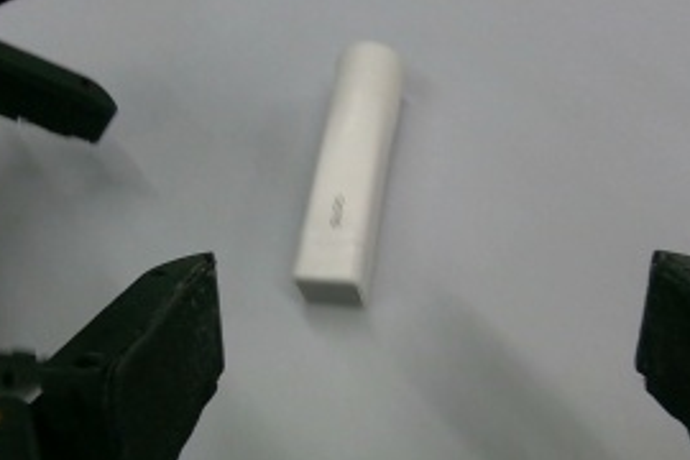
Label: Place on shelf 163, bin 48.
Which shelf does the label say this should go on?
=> The label says it should go on shelf 163.
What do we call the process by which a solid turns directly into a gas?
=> Sublimation
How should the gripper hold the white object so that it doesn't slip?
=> Grip across its narrow sides
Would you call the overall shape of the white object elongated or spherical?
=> Elongated
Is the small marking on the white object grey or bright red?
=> Grey
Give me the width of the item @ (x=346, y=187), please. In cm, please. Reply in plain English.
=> It measures about 2.2cm.
